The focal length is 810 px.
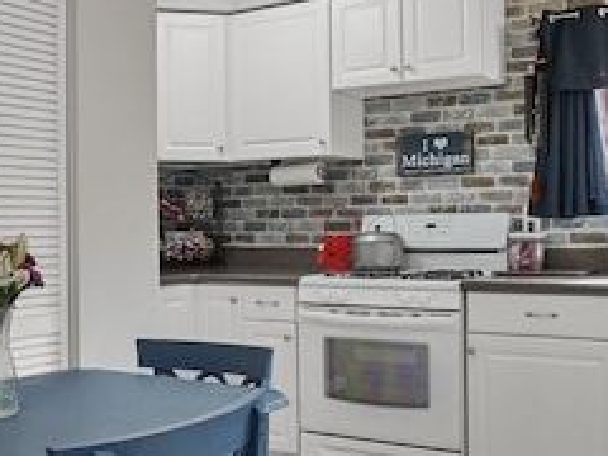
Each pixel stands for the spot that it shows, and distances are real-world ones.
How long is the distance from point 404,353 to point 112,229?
132 cm

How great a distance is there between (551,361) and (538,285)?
30 centimetres

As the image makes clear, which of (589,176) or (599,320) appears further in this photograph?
(589,176)

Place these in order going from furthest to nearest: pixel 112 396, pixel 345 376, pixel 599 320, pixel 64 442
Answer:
pixel 345 376, pixel 599 320, pixel 112 396, pixel 64 442

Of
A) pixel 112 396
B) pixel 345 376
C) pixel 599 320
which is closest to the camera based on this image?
pixel 112 396

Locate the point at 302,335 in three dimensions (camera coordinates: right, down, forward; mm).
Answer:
(4, 491, 3725)

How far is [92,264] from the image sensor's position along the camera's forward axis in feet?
9.08

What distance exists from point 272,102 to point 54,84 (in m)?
1.64

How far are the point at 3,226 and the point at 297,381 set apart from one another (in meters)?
1.67

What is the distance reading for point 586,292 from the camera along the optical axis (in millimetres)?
3004

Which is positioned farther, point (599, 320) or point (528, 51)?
point (528, 51)

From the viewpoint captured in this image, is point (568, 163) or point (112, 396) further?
point (568, 163)

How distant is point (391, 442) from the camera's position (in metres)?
3.46

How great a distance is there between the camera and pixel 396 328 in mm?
3431

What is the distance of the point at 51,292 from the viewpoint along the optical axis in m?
2.68

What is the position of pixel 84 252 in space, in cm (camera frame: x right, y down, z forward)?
(-71, 8, 274)

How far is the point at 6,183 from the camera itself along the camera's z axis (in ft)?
8.33

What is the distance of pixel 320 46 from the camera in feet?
13.2

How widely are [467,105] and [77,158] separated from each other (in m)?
2.04

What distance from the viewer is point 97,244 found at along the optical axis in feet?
9.14

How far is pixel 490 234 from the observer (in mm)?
3847

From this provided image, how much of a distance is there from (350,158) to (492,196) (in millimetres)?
781

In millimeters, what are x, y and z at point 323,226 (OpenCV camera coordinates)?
(115, -7, 4447)
